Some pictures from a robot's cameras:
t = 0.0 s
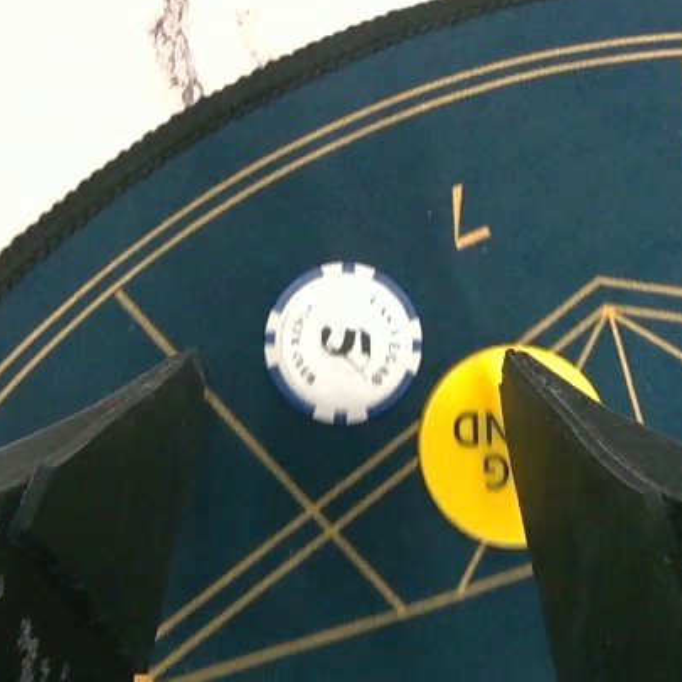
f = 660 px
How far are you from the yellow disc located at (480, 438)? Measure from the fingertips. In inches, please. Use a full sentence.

The yellow disc located at (480, 438) lies roughly 1.7 inches from the fingertips.

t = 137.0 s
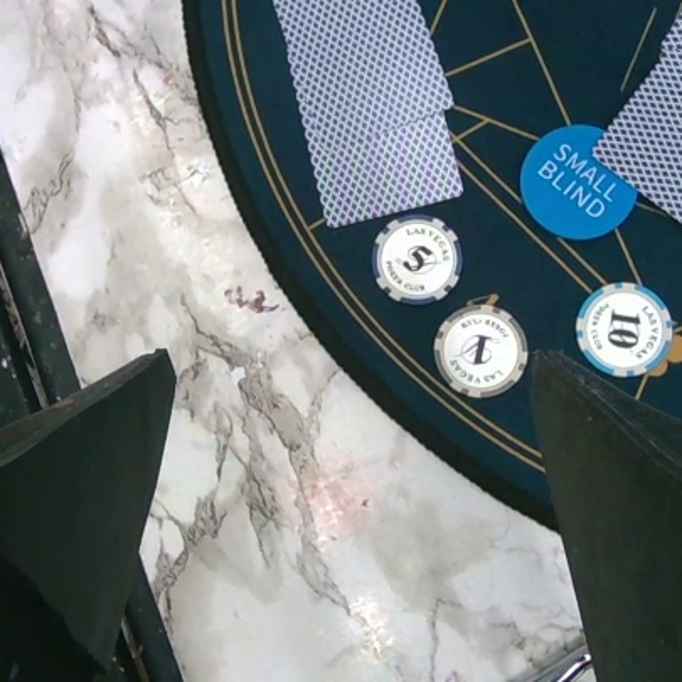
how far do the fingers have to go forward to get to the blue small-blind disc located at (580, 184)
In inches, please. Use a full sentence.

The gripper's remaining advance to be level with the blue small-blind disc located at (580, 184) is 5.3 inches.

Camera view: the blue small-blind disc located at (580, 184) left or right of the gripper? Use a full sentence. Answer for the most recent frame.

Aligning the TCP with the blue small-blind disc located at (580, 184) requires a shift to the right.

